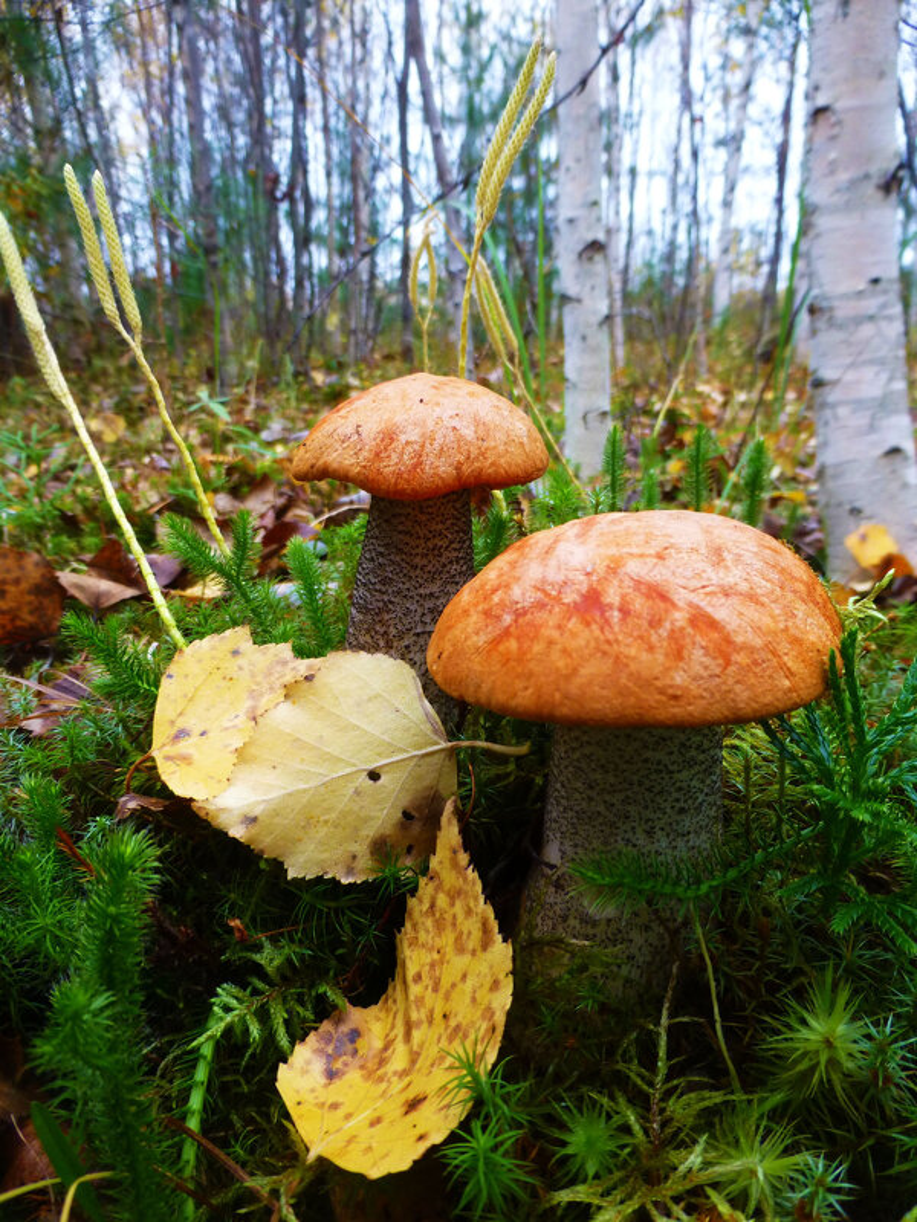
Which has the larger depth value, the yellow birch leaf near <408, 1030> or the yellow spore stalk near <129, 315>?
It's the yellow spore stalk.

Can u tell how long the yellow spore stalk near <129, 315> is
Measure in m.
I'd say 0.096 meters.

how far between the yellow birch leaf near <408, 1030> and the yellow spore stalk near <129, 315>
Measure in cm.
It comes to 17.4 centimeters.

